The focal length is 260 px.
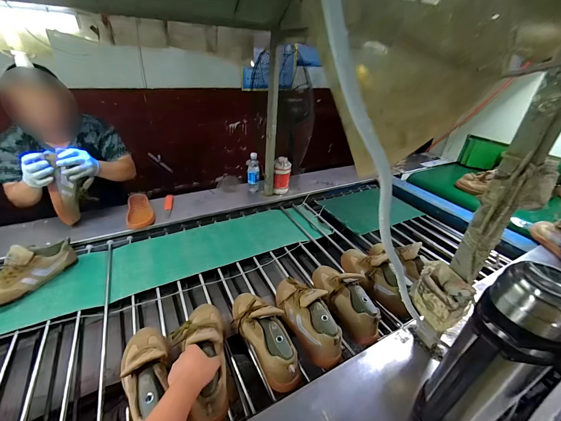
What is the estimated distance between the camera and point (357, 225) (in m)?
1.298

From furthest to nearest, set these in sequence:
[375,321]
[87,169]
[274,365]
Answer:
1. [87,169]
2. [375,321]
3. [274,365]

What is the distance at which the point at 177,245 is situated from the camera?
1.022 metres

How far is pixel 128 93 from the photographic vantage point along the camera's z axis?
6.425ft

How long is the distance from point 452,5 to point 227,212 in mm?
1134

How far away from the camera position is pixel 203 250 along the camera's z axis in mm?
1016

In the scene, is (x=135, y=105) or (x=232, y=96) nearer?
(x=135, y=105)

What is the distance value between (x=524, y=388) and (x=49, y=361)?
4.333 feet

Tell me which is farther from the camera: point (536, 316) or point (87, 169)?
point (87, 169)

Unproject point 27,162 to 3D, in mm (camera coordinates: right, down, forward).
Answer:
(-887, -168, 907)

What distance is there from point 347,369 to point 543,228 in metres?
1.128

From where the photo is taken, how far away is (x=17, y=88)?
92.3cm

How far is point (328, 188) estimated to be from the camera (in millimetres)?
1534

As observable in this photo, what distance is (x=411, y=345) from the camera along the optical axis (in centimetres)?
69.9

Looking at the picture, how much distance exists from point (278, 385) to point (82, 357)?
2.576 feet

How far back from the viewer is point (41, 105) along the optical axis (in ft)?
3.333

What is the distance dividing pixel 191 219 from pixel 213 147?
1501 millimetres

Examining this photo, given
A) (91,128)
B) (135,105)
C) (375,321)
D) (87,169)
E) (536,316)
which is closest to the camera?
(536,316)

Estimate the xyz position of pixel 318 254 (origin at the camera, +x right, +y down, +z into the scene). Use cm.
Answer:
(15.6, 17.8, 105.1)

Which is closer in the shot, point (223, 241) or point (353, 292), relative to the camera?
point (353, 292)

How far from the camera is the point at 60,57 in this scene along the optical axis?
155.5 centimetres

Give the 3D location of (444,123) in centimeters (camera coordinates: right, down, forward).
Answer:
(16.2, -8.6, 25.6)

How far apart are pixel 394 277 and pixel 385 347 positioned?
0.210 meters
